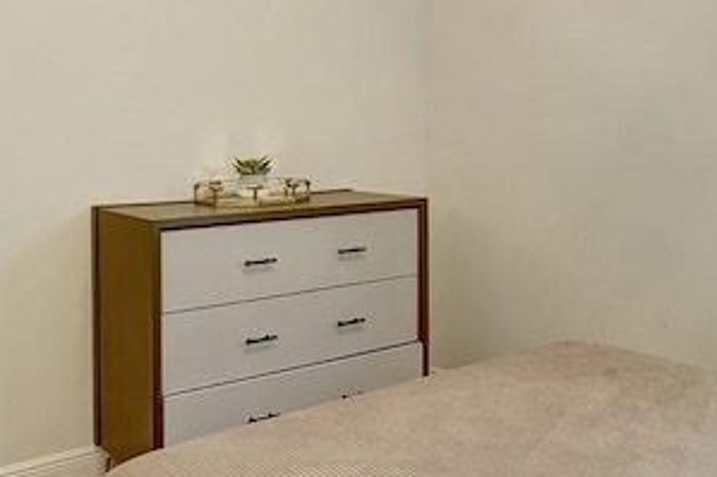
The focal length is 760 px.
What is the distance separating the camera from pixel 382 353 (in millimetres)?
2868

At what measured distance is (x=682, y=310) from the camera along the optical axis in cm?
279

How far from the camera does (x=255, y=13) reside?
112 inches

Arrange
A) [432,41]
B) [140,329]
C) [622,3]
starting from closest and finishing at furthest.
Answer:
[140,329], [622,3], [432,41]

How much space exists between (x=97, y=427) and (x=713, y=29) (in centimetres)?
238

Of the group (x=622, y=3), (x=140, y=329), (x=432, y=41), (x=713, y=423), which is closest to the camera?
(x=713, y=423)

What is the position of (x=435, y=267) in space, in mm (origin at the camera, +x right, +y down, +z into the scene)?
(314, 116, 3573)

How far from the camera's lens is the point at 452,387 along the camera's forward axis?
1794 mm

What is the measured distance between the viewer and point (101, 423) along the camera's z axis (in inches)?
101

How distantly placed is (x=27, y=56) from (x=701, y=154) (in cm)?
217

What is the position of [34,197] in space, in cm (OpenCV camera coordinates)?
(-105, -13, 234)

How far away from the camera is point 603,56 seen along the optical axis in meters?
2.86

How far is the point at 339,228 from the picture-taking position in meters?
2.68

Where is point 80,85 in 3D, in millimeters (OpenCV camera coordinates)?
(-927, -509, 2391)

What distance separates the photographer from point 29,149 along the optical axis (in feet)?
7.55

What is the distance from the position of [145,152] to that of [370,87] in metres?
1.11

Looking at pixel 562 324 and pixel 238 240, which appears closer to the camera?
pixel 238 240

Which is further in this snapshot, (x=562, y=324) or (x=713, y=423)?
(x=562, y=324)

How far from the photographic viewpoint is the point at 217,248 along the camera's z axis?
234 cm

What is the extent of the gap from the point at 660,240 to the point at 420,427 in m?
1.58

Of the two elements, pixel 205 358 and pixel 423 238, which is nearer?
pixel 205 358

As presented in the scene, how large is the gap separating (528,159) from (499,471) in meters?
1.93

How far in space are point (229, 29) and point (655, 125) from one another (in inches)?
59.1
